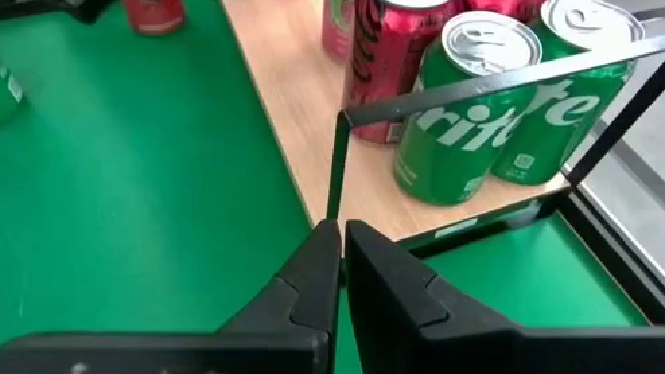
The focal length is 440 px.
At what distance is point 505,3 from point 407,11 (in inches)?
2.62

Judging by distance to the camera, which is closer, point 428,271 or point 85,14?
point 428,271

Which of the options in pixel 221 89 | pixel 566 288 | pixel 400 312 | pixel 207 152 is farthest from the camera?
pixel 221 89

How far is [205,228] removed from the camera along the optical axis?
0.341 m

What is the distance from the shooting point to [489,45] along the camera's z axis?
8.88 inches

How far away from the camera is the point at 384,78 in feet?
0.933

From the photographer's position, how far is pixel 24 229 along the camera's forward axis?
0.328m

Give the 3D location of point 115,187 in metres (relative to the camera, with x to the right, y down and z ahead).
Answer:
(-0.183, 0.001, 0.356)

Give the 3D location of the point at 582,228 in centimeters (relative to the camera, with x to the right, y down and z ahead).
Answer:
(19.9, 3.2, 36.0)

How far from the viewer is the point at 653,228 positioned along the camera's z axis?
4.526 ft

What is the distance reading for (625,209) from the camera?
4.645 ft

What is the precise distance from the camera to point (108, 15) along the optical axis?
0.488m

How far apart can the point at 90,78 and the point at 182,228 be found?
21.1 cm

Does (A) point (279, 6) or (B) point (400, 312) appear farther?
(A) point (279, 6)

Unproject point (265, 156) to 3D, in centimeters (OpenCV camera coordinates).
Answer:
(-6.0, -2.7, 38.5)

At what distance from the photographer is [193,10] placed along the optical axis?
504 mm

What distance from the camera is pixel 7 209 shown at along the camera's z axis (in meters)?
0.337

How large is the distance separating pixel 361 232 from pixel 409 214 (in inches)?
8.60

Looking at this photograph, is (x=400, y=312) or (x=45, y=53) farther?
(x=45, y=53)

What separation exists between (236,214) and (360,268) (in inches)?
10.78

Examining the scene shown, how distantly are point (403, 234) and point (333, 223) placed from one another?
0.205 m

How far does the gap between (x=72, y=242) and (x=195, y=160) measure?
0.116 meters

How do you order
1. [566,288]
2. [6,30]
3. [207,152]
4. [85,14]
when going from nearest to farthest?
[85,14] < [566,288] < [207,152] < [6,30]
